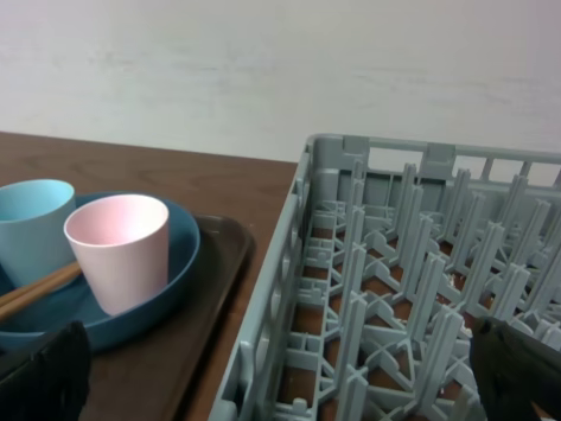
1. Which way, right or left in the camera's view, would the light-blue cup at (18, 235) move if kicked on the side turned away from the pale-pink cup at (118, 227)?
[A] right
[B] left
[A] right
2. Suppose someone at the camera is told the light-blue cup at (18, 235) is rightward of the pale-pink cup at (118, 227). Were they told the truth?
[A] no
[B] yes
[A] no
